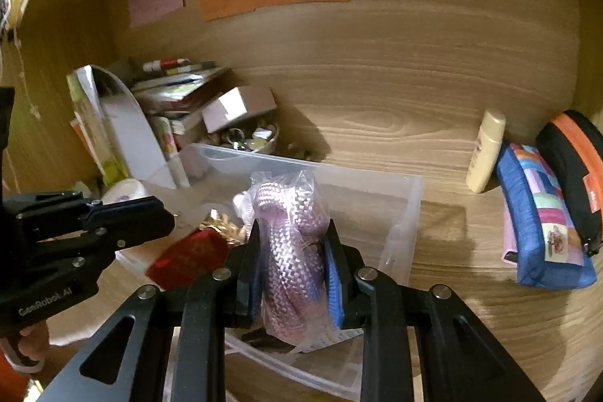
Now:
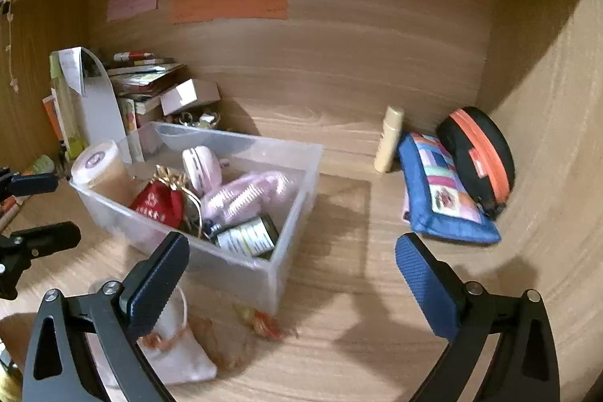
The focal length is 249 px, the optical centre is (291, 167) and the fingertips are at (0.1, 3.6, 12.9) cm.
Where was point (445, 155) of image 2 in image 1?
[550, 175]
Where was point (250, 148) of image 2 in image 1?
[324, 179]
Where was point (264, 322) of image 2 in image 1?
out of view
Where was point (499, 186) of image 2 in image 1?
out of view
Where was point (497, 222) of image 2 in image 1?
[595, 259]
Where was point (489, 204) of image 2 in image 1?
[596, 243]
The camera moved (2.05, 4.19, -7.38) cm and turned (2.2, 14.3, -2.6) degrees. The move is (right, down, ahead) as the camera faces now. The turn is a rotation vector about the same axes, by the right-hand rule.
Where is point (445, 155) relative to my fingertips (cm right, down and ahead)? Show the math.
In image 1: (550, 175)
Lens distortion: too large to triangulate
Estimated depth ≈ 29.2 cm
Right of the camera ≈ 21.0 cm
Down from the camera ≈ -1.5 cm
Offset = (right, down, depth) - fingertips = (21.0, -1.5, 29.2) - (0.1, 3.6, 12.9) = (20.9, -5.1, 16.3) cm
Would closing now pinch that exact spot? no
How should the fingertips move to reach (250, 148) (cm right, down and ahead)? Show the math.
In image 1: (324, 179)
Lens distortion: small
Corrected for the turn = (324, 179) rotated by (-2.2, -14.3, 2.6) degrees = (261, 189)
Shift in y = 189 - 148 = 41 px
Pixels from centre = 189 - 167 = 22 px
Depth = (focal length × move down - pixels from centre × move ahead) / shift = (249 × 4.19 - 22 × (-7.38)) / 41 = (1043.31 - (-162.36)) / 41 = 1205.67 / 41 = 29.4 cm
Right of the camera = (x - centre x) × depth / focal length = (250 - 291) × 29.4 / 249 = -4.8 cm
Down from the camera = (y - centre y) × depth / focal length = (148 - 167) × 29.4 / 249 = -2.2 cm
Offset = (right, down, depth) - fingertips = (-4.8, -2.2, 29.4) - (0.1, 3.6, 12.9) = (-4.9, -5.8, 16.5) cm
Would closing now pinch that exact spot? no
